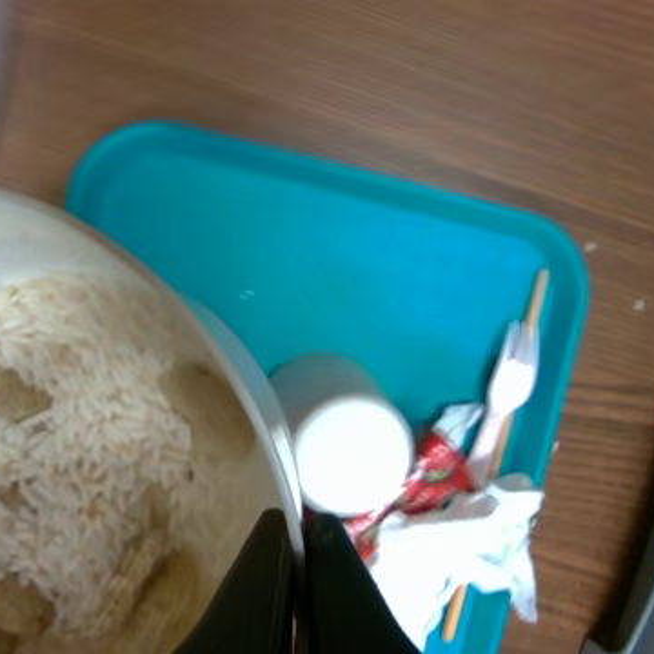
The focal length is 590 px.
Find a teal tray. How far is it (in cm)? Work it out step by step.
Pixel: (367, 266)
Edges: (85, 158), (571, 364)
Apparent size = √((571 - 85)² + (364 - 158)²) = 528 px
Physical size ≈ 30.3 cm
Distance = focal length × physical size / apparent size = 590 × 30.3 / 528 = 33.9 cm
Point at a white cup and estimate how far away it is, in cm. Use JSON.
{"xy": [347, 427], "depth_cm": 26.7}
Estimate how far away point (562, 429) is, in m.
0.38
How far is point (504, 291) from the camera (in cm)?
35.8
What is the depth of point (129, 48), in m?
0.32
